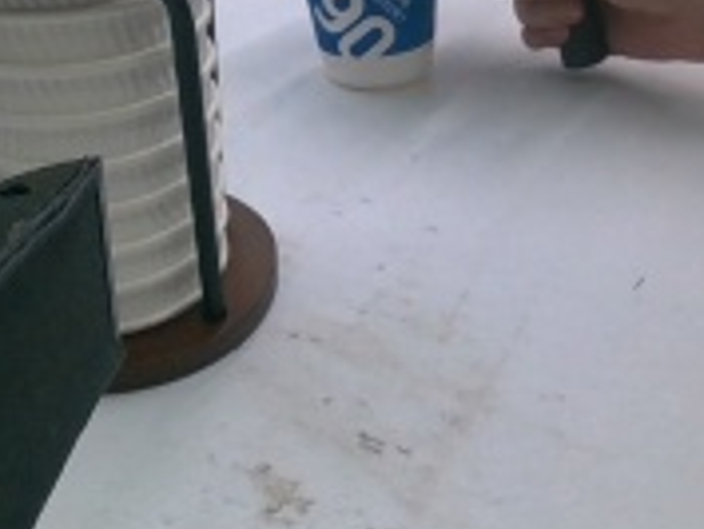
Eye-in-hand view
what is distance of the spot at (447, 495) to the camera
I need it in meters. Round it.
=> Roughly 0.24 m.
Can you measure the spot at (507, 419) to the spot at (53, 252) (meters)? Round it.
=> About 0.20 m, straight-line.
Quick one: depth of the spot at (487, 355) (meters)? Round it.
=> Its depth is about 0.28 m.
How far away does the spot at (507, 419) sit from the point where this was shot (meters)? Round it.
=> It's about 0.26 m away.
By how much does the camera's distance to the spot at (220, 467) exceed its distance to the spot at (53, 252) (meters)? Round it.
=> The spot at (220, 467) is 0.16 m farther back.
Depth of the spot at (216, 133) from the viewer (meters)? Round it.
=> Estimated at 0.27 m.
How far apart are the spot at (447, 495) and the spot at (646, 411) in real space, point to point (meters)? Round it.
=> Close to 0.07 m.
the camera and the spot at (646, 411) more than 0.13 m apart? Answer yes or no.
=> Yes
